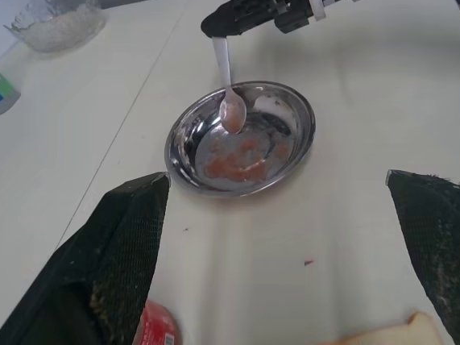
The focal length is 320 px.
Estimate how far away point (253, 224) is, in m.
0.257
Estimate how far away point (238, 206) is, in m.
0.271
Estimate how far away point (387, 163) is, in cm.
26.2
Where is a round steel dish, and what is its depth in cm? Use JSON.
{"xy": [210, 161], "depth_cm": 30.2}
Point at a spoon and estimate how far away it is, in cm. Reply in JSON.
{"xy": [232, 109], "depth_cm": 32.4}
